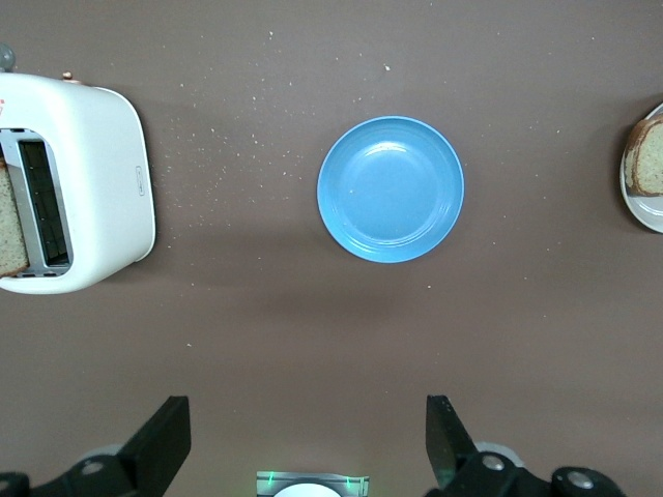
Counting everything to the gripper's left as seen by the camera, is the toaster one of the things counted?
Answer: yes
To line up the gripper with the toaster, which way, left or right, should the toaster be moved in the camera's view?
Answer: right
